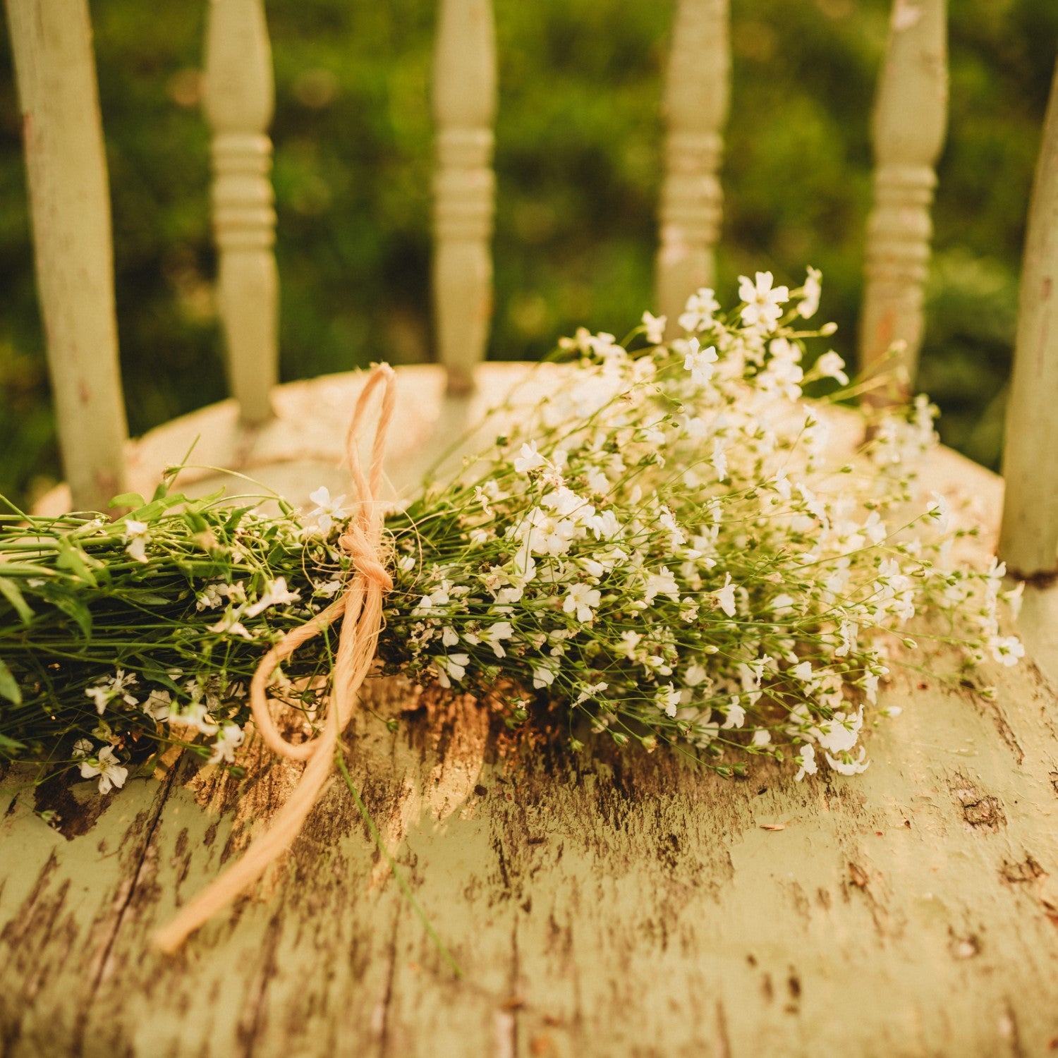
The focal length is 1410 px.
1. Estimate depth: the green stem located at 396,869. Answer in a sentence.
The green stem located at 396,869 has a depth from the camera of 33.9 cm.
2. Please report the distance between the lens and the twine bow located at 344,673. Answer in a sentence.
The twine bow located at 344,673 has a depth from the camera of 34.9 cm.
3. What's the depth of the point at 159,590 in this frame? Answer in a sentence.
By my estimate, the point at 159,590 is 35.2 cm from the camera.
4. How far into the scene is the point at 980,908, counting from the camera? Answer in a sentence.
In this image, the depth of the point at 980,908 is roughly 33.8 cm.
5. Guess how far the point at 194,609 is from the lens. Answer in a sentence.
In camera coordinates, the point at 194,609 has a depth of 35.8 cm.
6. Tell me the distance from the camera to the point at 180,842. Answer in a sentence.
The point at 180,842 sits 35.0 cm from the camera.
